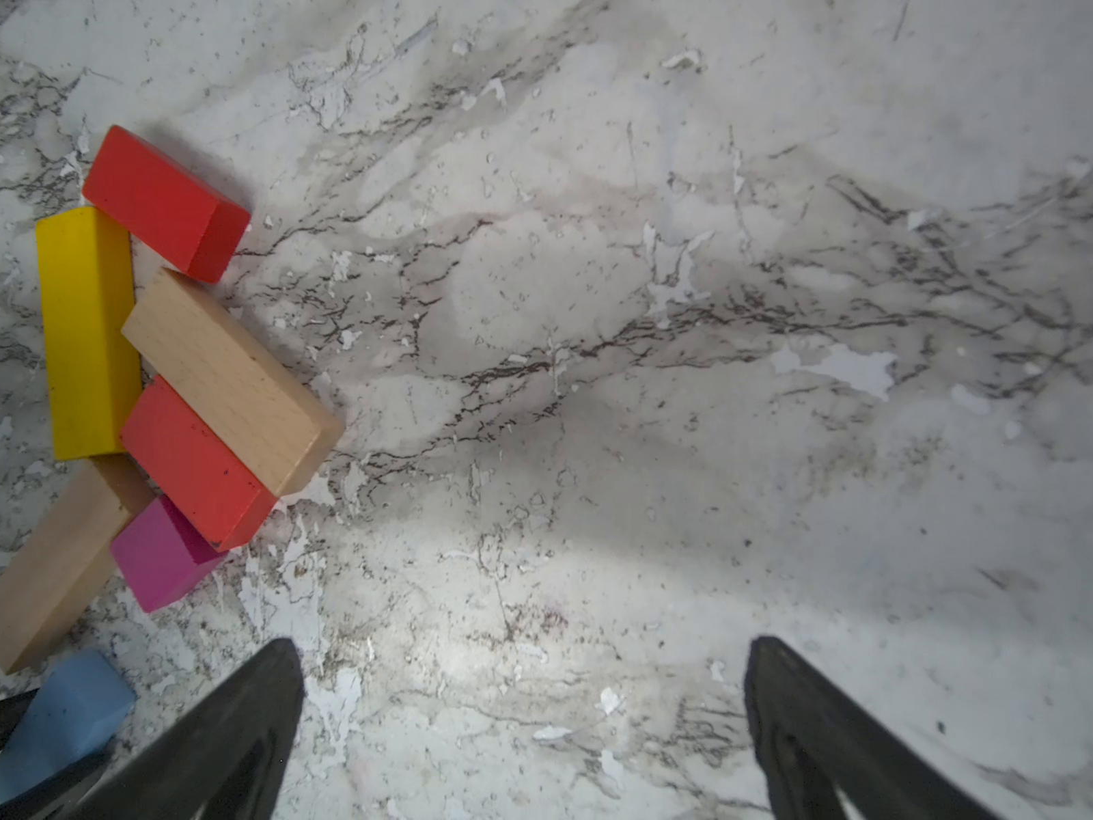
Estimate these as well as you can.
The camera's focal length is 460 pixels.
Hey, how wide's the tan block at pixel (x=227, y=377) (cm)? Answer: 3.2 centimeters
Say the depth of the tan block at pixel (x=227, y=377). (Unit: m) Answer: 0.165 meters
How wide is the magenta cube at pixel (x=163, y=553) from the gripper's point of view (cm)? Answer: 3.3 centimeters
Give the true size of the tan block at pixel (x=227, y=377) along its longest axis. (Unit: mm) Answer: 94 millimeters
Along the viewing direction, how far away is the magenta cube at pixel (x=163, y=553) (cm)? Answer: 17.0 centimeters
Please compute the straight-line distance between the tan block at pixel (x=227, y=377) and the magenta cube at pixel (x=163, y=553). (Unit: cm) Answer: 6.7 centimeters
